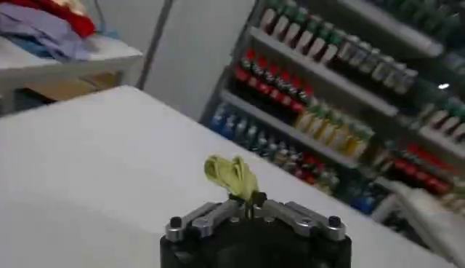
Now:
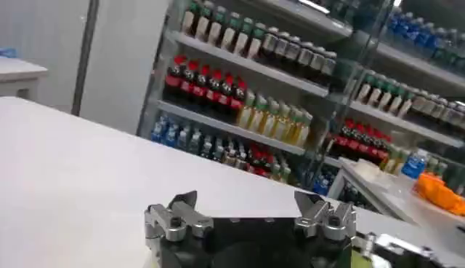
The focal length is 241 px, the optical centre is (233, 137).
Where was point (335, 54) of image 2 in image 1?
[416, 74]
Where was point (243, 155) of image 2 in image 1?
[294, 157]
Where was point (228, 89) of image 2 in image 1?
[293, 91]
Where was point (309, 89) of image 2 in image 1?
[376, 106]
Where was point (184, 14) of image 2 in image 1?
[265, 11]
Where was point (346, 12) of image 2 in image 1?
[439, 30]
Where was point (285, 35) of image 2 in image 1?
[364, 45]
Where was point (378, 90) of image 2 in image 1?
[455, 119]
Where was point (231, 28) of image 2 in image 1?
[309, 30]
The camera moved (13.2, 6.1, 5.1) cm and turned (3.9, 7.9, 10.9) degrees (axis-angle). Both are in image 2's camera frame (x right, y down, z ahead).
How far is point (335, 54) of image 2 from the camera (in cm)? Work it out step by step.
Match in image 1: (416, 74)
Lens distortion: small
Corrected for the turn = (416, 74) rotated by (-3.9, -7.9, -10.9) degrees = (354, 69)
Parallax in x = 354 − 335 = 19 px
Pixels from centre = 354 − 233 = 121 px
Depth = (focal length × move right − pixels from centre × move ahead) ÷ parallax = (241 × 13.2 − 121 × 5.1) ÷ 19 = (3181.2 − 617.1) ÷ 19 = 2564.1 ÷ 19 = 135.0 cm
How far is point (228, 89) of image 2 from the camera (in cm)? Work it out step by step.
Match in image 1: (293, 91)
Lens distortion: small
Corrected for the turn = (293, 91) rotated by (-3.9, -7.9, -10.9) degrees = (251, 102)
Parallax in x = 251 − 228 = 23 px
Pixels from centre = 251 − 233 = 18 px
Depth = (focal length × move right − pixels from centre × move ahead) ÷ parallax = (241 × 13.2 − 18 × 5.1) ÷ 23 = (3181.2 − 91.8) ÷ 23 = 3089.4 ÷ 23 = 134.3 cm
